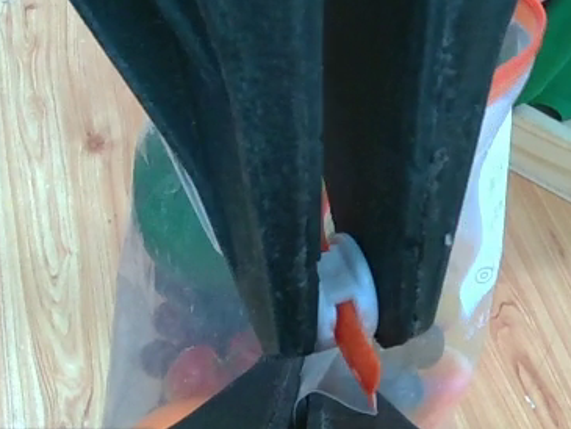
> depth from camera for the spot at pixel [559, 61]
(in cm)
39.4 cm.
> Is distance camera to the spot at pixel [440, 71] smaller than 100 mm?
Yes.
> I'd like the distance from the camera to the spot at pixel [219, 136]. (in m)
0.076 m.
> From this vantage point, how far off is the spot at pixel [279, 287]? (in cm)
7.5 cm.
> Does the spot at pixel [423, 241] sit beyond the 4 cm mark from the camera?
Yes.
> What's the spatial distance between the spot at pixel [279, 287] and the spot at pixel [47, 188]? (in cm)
34.1 cm.
